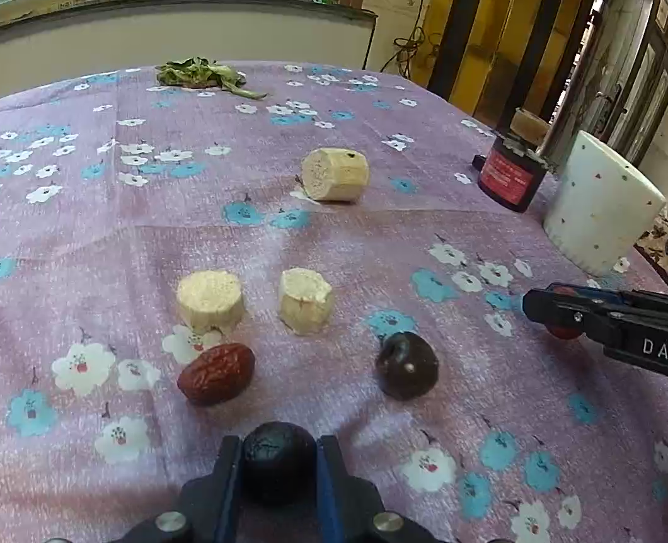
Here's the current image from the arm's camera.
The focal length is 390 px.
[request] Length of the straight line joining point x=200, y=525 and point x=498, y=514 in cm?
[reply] 12.0 cm
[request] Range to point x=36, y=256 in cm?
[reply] 16.2 cm
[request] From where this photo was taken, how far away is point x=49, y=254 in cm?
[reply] 16.5 cm
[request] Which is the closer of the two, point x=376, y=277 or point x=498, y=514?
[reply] point x=498, y=514
